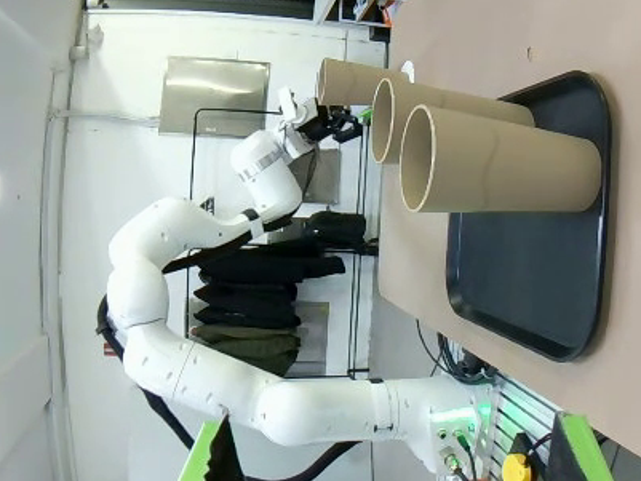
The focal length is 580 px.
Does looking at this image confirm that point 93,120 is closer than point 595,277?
No

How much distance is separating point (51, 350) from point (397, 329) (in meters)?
2.550

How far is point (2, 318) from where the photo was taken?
3.135 meters

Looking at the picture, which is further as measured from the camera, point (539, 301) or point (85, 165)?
point (85, 165)

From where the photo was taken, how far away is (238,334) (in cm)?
397.8

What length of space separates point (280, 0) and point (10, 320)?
2950 mm

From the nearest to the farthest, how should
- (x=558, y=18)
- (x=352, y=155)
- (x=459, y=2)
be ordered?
1. (x=558, y=18)
2. (x=459, y=2)
3. (x=352, y=155)

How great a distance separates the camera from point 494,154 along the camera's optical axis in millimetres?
420

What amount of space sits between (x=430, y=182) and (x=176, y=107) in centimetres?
397.2

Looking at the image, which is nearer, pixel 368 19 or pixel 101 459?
pixel 368 19

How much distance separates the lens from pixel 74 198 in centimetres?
405.0

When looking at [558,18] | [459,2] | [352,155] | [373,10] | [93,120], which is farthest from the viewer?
[352,155]

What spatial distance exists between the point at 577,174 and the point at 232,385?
67.8cm

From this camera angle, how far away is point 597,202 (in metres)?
0.453

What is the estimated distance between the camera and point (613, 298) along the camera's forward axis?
42.7 centimetres

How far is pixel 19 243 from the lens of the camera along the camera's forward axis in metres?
3.409

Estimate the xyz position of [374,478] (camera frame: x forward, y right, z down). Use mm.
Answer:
(4358, 410, 1904)

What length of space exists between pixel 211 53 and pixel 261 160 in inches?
126.25

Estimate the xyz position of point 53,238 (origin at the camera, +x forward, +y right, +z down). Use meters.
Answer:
(3.897, -1.932, -0.029)

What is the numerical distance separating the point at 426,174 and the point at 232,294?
11.741 feet

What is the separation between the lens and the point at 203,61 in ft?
13.425

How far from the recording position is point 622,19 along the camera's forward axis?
1.371 feet

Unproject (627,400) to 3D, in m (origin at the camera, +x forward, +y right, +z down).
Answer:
(0.395, 0.237, 0.124)
